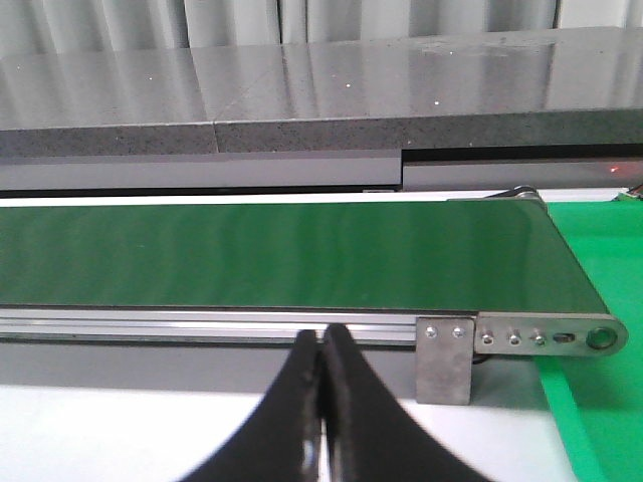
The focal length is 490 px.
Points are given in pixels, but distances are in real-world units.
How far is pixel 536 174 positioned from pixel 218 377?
1.415 ft

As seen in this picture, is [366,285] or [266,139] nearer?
[366,285]

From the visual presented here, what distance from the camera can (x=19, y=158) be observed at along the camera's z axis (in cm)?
63.3

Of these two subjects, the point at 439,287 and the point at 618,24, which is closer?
the point at 439,287

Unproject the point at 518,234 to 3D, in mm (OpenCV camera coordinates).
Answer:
(147, 4, 363)

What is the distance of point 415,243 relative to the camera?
1.184 ft

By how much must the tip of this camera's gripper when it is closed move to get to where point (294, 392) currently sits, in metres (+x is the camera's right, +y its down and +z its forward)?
(-0.007, -0.004, -0.032)

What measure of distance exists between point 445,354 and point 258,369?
0.14 metres

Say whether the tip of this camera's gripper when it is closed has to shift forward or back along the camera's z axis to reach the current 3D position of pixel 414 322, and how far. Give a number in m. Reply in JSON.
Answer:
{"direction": "forward", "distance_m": 0.179}

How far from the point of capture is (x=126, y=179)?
2.095ft

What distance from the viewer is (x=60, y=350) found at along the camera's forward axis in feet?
1.29

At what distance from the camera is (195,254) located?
36.8cm

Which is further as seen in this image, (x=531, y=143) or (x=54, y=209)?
(x=531, y=143)

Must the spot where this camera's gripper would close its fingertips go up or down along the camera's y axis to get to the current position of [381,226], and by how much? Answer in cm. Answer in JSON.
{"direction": "up", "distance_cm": 3.4}

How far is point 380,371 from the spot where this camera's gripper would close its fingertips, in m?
0.25

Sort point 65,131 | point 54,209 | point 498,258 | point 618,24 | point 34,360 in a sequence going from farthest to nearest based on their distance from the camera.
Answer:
point 618,24 > point 65,131 > point 54,209 > point 34,360 > point 498,258

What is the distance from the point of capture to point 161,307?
1.030 feet

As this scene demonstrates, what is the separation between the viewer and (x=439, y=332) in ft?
0.96

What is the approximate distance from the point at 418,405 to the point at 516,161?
361 mm

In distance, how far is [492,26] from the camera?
105.7 centimetres

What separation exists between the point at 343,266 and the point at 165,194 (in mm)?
382

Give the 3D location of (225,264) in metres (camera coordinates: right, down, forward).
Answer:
(-0.066, 0.025, 0.353)

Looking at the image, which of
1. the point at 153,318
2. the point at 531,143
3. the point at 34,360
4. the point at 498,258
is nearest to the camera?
the point at 153,318

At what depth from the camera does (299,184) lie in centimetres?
62.3

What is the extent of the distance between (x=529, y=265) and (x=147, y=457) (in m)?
0.27

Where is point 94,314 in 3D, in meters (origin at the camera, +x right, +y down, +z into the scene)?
(-0.143, 0.055, 0.318)

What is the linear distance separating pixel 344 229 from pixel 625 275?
0.25 metres
